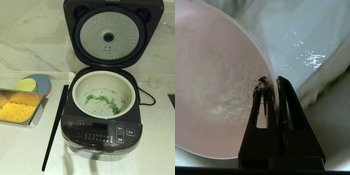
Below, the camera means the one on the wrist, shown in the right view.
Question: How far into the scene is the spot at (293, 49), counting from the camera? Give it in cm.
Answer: Looks like 36 centimetres.

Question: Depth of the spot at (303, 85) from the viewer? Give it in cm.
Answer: Looks like 39 centimetres.

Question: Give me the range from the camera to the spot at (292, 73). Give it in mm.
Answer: Its depth is about 382 millimetres.

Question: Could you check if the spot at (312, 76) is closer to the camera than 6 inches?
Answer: Nope

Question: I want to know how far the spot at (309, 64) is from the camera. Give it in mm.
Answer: About 367 millimetres from the camera.

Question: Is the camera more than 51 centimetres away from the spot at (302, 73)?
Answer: Nope

